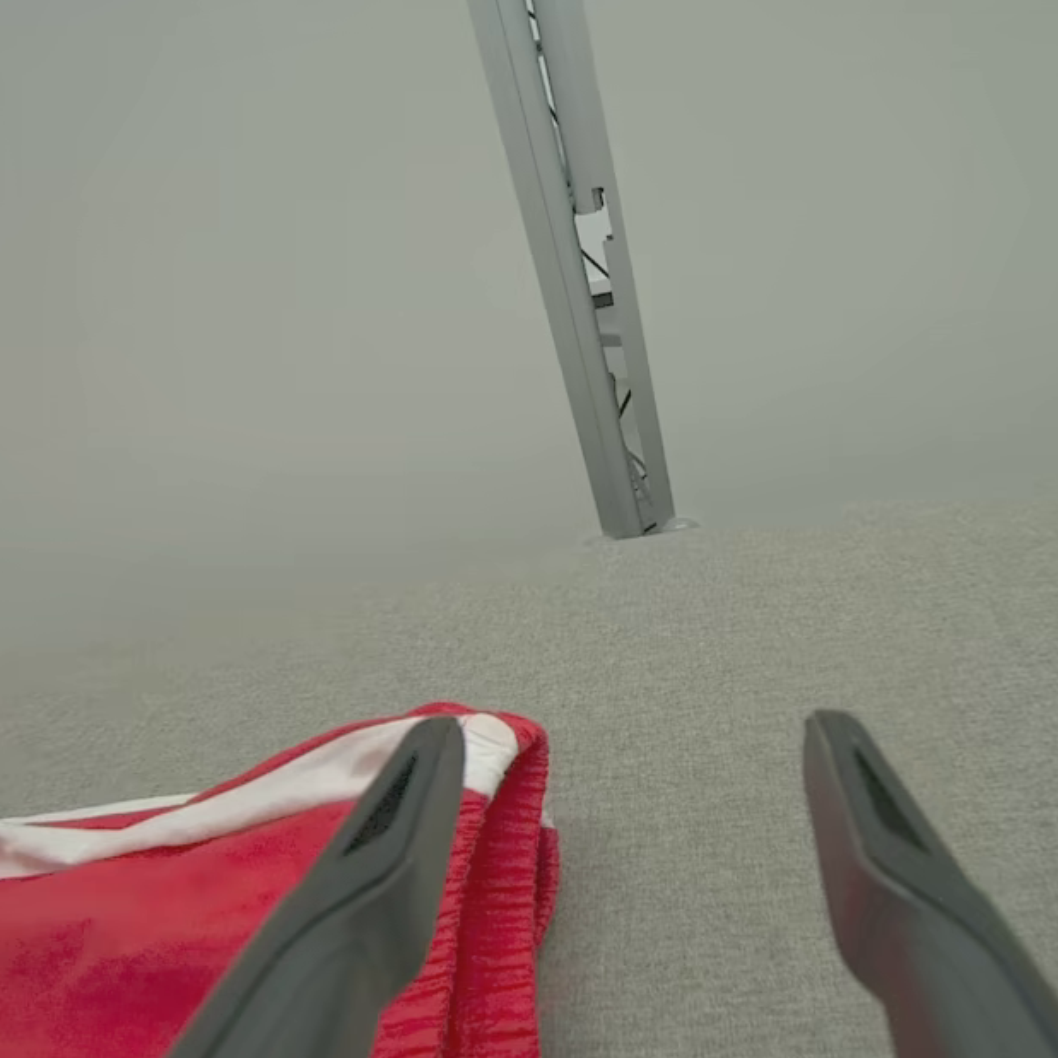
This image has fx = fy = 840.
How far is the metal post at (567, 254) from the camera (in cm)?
60.7
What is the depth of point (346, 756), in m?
0.215
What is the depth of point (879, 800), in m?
0.088
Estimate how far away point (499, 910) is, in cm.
18.1
